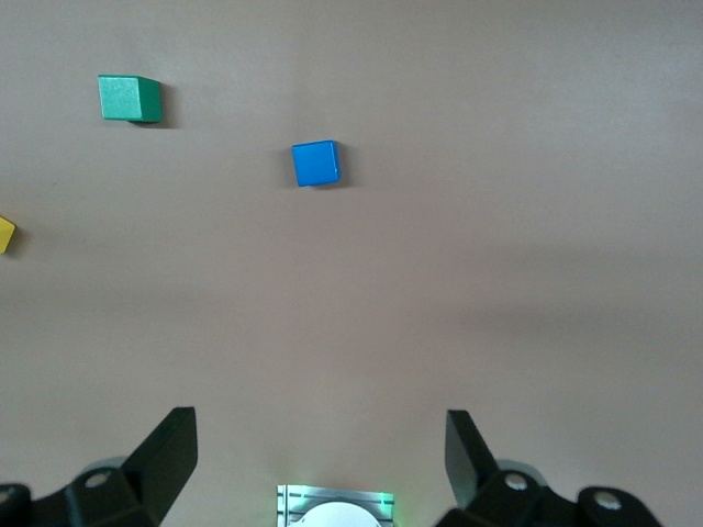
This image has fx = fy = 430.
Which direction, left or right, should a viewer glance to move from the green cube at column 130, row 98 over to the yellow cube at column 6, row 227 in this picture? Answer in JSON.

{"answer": "left"}

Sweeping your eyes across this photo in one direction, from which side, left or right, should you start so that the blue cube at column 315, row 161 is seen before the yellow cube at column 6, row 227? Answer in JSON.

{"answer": "right"}

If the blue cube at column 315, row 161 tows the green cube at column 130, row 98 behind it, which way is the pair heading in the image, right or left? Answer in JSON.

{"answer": "right"}

